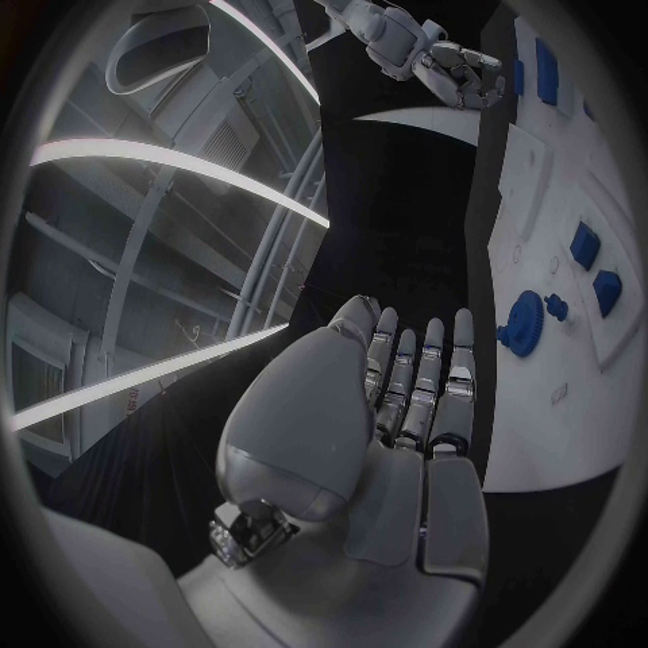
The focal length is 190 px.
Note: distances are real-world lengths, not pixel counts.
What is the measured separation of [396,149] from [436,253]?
697 mm

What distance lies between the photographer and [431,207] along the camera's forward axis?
112.8 centimetres

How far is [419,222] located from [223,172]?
1618 mm

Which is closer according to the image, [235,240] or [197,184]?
[197,184]

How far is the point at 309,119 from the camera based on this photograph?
7.614 feet

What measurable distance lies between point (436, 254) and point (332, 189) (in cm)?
101.9

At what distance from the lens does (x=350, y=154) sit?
1.162m

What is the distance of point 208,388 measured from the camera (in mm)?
903

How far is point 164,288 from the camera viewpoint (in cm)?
161.2

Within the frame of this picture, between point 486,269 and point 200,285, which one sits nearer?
point 486,269

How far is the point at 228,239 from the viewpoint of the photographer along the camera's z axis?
7.077ft

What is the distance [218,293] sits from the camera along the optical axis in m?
2.181

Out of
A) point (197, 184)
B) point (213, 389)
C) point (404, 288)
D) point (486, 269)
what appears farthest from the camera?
point (197, 184)

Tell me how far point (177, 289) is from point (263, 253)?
114.8 cm

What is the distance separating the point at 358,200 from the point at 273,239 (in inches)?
50.22

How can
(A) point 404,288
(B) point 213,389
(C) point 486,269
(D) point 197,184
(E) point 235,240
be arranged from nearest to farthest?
1. (C) point 486,269
2. (B) point 213,389
3. (A) point 404,288
4. (D) point 197,184
5. (E) point 235,240

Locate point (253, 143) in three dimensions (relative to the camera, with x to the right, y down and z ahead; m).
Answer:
(-1.080, -2.150, 2.072)

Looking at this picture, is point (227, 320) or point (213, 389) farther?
point (227, 320)

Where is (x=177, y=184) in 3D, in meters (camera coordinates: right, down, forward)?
(-1.701, -1.295, 1.444)

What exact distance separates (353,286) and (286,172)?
2.314m

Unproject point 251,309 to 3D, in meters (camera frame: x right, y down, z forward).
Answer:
(-0.944, -0.160, 2.202)

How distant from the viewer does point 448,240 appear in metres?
1.197

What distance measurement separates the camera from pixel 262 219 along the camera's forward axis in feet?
8.192
